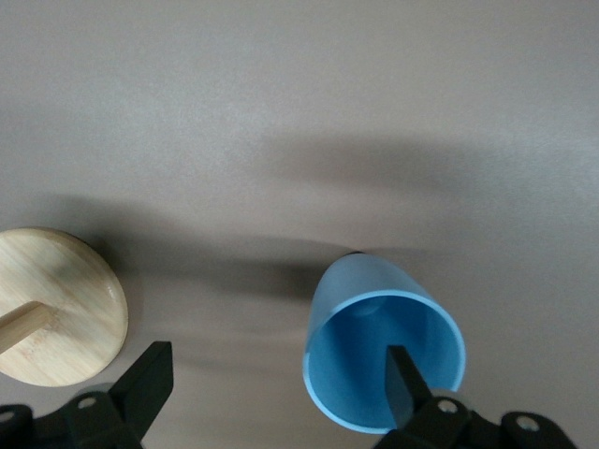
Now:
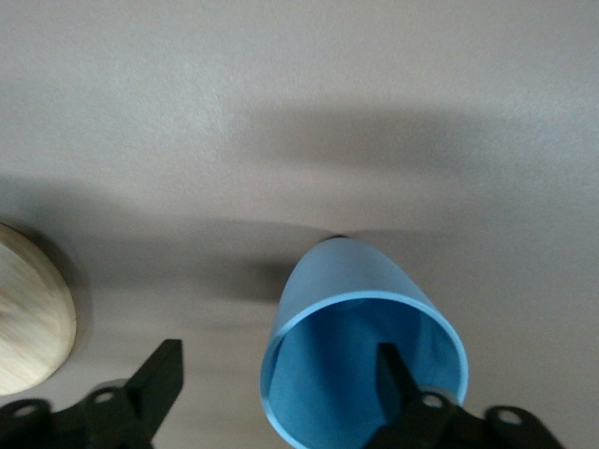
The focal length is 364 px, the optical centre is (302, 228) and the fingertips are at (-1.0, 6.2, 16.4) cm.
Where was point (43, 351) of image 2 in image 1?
[100, 347]
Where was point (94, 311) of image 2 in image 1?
[144, 313]
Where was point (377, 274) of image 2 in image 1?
[394, 280]
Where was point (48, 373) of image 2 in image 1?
[101, 367]
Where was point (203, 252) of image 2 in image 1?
[241, 262]
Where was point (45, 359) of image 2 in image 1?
[101, 354]
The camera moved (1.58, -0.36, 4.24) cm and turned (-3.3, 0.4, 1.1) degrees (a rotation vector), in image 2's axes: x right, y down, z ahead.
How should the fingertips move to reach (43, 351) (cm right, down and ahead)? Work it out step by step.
Same point in image 1: (100, 347)
Lens distortion: small
Without the rotation = (100, 347) rotated by (3.3, -0.4, -1.1) degrees = (102, 328)
Disparity in x = 102 - 43 = 59 px
Pixels from centre = 102 - 302 = -200 px
Depth = (focal length · move right - pixels from centre · move ahead) / disparity = (364 · 1.58 - (-200) · 4.24) / 59 = (575.12 - (-848)) / 59 = 1423.12 / 59 = 24.1 cm
Right of the camera ≈ -17.4 cm
Down from the camera ≈ 8.2 cm
Offset = (right, down, depth) - fingertips = (-17.4, 8.2, 24.1) - (-1.0, 6.2, 16.4) = (-16.4, 2.0, 7.7) cm
If I closed now, would that point be between the fingertips? no
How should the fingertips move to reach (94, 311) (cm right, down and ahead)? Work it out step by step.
Same point in image 1: (144, 313)
Lens distortion: small
Without the rotation = (144, 313) rotated by (3.3, -0.4, -1.1) degrees = (144, 294)
Disparity in x = 144 - 94 = 50 px
Pixels from centre = 144 - 302 = -158 px
Depth = (focal length · move right - pixels from centre · move ahead) / disparity = (364 · 1.58 - (-158) · 4.24) / 50 = (575.12 - (-669.92)) / 50 = 1245.04 / 50 = 24.9 cm
Right of the camera ≈ -14.5 cm
Down from the camera ≈ 5.7 cm
Offset = (right, down, depth) - fingertips = (-14.5, 5.7, 24.9) - (-1.0, 6.2, 16.4) = (-13.5, -0.5, 8.5) cm
If I closed now, would that point be between the fingertips? no
